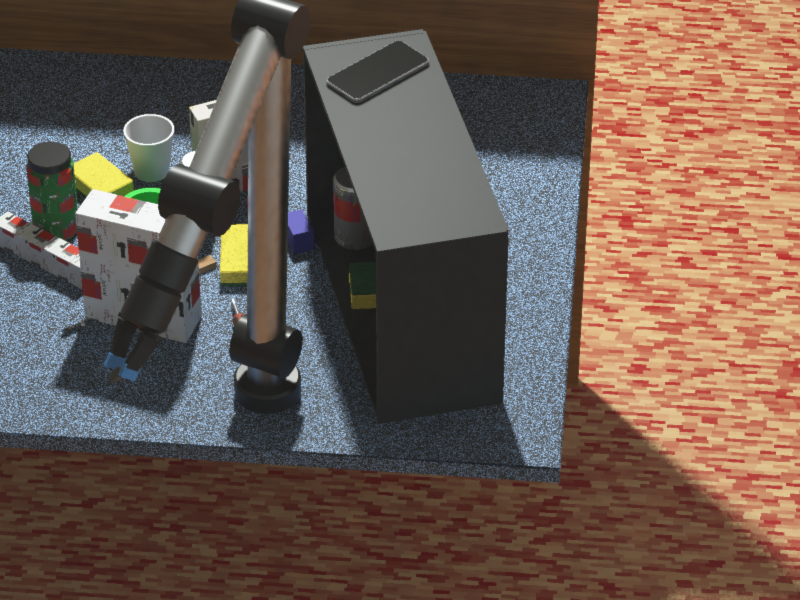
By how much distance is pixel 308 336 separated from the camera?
4.433 meters

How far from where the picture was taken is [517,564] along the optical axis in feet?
16.492

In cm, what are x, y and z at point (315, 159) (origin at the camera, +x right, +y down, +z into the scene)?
(-13.0, -21.7, 457.0)

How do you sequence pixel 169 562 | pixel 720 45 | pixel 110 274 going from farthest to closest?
pixel 720 45, pixel 169 562, pixel 110 274

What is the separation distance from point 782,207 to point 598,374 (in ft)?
2.013

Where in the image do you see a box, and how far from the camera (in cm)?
(40, 248), 452.4 cm

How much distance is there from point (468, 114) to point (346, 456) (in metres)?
0.824

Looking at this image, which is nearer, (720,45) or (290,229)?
(290,229)

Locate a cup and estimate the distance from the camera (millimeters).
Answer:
(150, 146), 4650 millimeters

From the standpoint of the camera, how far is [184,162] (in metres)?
4.534

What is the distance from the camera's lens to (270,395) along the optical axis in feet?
14.054

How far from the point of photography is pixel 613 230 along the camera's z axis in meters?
5.698

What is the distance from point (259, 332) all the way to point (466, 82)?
0.852 metres

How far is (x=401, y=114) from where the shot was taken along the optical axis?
14.140ft

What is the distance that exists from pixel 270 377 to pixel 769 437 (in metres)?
1.300

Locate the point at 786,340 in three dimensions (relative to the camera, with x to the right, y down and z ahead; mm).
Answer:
(712, 75, 5458)

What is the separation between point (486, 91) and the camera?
489.3 cm

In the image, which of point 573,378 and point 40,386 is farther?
point 573,378

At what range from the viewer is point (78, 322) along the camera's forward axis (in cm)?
444.5
